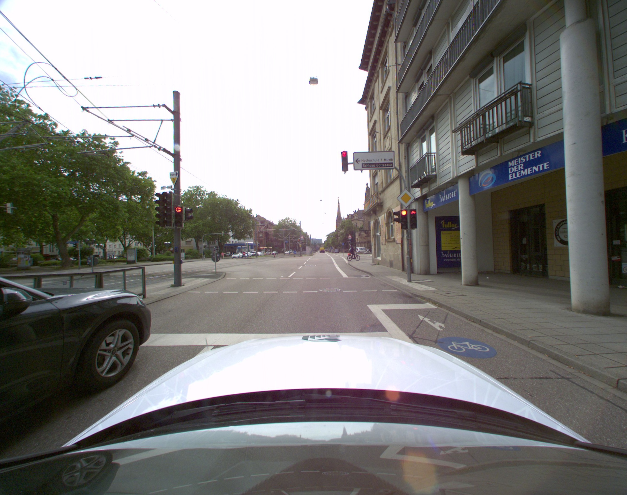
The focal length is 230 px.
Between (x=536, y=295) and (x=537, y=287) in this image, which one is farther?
(x=537, y=287)

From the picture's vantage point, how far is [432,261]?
12.2 meters

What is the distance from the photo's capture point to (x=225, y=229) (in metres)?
68.2

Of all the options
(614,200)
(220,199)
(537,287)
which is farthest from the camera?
(220,199)

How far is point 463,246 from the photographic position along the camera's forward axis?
27.8ft

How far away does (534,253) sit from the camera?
1025cm

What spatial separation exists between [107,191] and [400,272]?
34.2m

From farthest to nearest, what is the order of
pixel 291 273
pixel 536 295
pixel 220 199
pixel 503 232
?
pixel 220 199 → pixel 291 273 → pixel 503 232 → pixel 536 295

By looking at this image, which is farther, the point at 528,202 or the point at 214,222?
the point at 214,222

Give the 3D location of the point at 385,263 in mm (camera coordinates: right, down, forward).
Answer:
(5032, 1304, 17545)

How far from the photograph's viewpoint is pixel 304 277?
12.7m

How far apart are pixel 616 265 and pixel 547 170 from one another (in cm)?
519

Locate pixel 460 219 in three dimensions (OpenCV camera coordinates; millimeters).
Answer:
(5204, -943, 8540)

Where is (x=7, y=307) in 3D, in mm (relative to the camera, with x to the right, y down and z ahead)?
(-2357, 458, 1781)

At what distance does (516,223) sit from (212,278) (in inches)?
595

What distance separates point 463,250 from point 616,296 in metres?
3.59

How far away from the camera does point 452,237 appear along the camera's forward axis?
12.2 metres

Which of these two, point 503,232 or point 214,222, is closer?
point 503,232

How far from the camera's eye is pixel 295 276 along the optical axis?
13.2 meters

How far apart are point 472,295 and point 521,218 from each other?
8872 millimetres

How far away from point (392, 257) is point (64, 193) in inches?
1302

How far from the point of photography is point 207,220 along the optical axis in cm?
6690

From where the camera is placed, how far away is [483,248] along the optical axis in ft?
39.8
